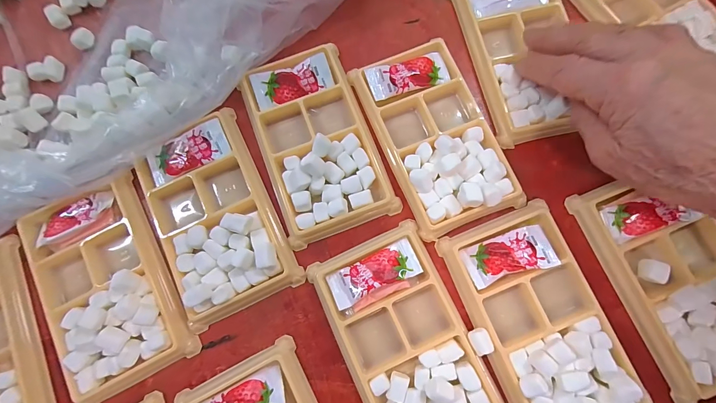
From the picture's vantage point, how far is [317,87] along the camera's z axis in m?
0.242

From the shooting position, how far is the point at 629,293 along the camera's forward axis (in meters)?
0.208

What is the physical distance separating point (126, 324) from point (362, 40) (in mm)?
257

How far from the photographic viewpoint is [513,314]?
0.213m

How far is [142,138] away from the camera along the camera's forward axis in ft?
0.727

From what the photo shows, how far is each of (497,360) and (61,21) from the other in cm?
40.4

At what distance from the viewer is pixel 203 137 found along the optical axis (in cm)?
22.8

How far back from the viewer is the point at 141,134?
0.220 meters

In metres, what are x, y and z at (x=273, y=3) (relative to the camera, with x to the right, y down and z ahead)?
(-0.062, -0.144, 0.239)

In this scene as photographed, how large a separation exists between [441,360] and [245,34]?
256 mm

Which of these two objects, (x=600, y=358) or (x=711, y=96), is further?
(x=600, y=358)

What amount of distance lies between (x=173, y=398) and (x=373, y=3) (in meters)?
0.313

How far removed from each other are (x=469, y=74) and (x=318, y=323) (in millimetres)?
211

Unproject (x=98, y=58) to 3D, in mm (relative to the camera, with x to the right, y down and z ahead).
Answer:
(-197, -109, 250)

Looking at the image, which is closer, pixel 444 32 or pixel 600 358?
pixel 600 358

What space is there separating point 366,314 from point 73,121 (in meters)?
0.239

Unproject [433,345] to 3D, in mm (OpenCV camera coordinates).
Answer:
(47, 89, 202)

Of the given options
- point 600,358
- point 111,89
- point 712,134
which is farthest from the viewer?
point 111,89

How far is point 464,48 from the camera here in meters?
0.254

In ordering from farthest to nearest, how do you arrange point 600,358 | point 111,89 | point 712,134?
point 111,89, point 600,358, point 712,134

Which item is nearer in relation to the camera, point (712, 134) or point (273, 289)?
point (712, 134)

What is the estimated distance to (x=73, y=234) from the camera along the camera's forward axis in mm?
219

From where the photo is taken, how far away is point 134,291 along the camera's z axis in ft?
0.682
